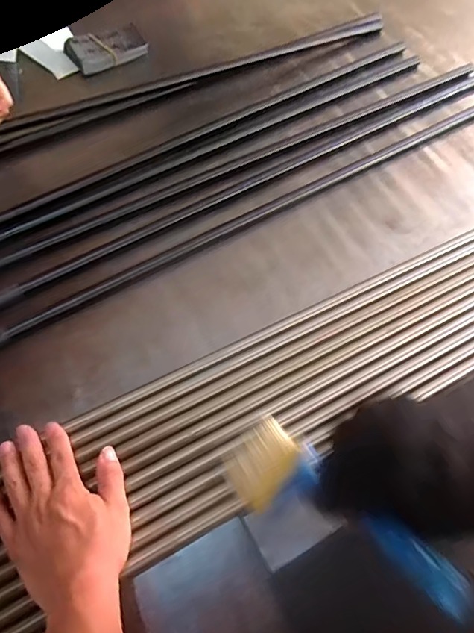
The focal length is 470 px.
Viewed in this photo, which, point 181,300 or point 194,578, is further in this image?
point 181,300

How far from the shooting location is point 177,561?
1.464ft

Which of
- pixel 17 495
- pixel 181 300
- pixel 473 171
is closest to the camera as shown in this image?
pixel 17 495

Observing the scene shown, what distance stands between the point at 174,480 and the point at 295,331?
0.732 ft

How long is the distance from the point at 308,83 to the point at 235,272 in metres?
0.410

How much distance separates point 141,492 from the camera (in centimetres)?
45.8

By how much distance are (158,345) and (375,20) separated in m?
0.730

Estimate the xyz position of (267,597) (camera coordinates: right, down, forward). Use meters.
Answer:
(0.030, 0.270, 0.448)

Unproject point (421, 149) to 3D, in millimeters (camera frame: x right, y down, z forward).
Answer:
(287, -259, 725)

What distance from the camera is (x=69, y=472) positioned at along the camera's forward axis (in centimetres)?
43.7

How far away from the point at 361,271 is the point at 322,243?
63mm

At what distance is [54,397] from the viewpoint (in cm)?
50.9

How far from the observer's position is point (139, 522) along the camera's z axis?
443 mm

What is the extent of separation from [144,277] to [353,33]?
2.006ft

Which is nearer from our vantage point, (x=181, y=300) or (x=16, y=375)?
(x=16, y=375)

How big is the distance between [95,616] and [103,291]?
35.4cm

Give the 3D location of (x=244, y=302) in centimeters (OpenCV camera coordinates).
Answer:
(0.9, -1.7, 58.1)

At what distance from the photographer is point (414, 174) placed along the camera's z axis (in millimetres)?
696

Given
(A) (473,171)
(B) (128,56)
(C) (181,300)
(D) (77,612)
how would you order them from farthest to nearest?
1. (B) (128,56)
2. (A) (473,171)
3. (C) (181,300)
4. (D) (77,612)

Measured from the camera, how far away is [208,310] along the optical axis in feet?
1.875

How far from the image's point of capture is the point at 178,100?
702 mm

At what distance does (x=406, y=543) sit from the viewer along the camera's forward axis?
28.7cm

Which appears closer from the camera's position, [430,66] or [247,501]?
[247,501]
